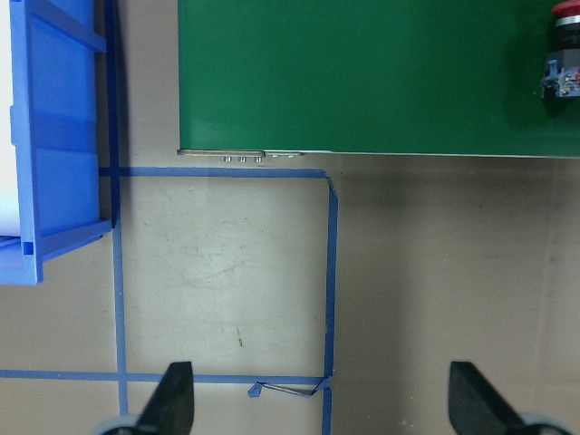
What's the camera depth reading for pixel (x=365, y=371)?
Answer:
About 48.4 cm from the camera.
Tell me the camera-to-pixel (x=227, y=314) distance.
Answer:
Around 47.8 cm.
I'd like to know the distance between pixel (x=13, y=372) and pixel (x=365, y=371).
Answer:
About 41.2 cm, straight-line.
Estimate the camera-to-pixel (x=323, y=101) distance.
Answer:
Its depth is about 37.9 cm.
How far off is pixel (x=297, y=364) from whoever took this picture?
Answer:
Approximately 48.4 cm.
